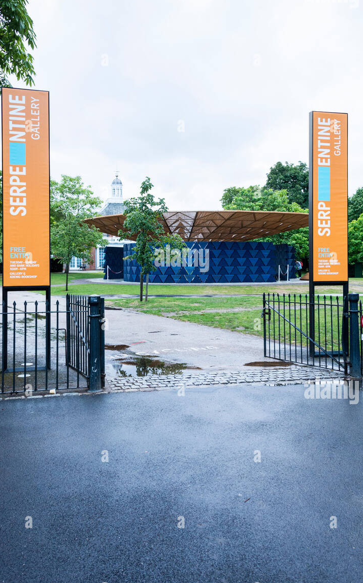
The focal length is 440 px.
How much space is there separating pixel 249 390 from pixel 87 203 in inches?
1918

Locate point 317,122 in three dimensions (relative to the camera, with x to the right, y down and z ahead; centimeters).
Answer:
(306, -382, 975)

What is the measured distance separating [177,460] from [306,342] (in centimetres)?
780

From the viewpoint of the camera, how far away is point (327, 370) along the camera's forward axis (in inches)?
335

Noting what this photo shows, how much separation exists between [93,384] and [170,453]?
8.93 feet

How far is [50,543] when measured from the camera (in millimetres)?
3141

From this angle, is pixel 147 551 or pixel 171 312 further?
pixel 171 312

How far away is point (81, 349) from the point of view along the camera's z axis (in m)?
8.17

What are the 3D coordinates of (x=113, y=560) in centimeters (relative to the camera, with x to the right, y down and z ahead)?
(-45, 180, 296)

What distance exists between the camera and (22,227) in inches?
321

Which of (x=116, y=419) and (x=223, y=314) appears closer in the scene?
(x=116, y=419)

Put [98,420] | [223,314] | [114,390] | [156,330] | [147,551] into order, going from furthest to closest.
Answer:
[223,314], [156,330], [114,390], [98,420], [147,551]

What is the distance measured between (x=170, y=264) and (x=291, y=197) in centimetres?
3303

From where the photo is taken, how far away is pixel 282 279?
5269 cm

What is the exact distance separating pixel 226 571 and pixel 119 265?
57400 millimetres

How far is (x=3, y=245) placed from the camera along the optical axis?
801 cm

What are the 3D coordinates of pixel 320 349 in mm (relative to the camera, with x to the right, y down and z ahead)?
(2877, 1198, 9026)

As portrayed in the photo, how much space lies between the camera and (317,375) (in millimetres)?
8072

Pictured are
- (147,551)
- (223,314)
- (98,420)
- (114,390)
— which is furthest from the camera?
(223,314)

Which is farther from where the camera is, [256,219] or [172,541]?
[256,219]

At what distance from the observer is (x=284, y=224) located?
4647 centimetres

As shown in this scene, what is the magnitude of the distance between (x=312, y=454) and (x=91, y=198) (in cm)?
5153

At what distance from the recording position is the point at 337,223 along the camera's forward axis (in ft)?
32.9
